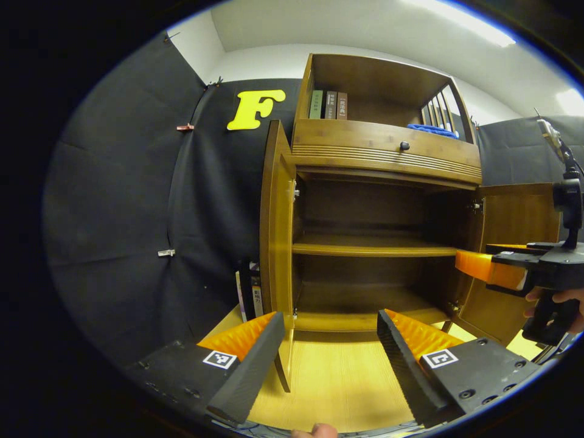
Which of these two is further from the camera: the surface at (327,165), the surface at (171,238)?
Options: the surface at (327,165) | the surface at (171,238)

the surface at (171,238)

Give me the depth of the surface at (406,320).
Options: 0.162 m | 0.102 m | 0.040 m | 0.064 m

0.102 m

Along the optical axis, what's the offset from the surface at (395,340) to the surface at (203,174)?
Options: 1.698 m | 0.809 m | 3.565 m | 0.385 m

0.809 m

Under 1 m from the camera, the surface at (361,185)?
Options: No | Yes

Yes

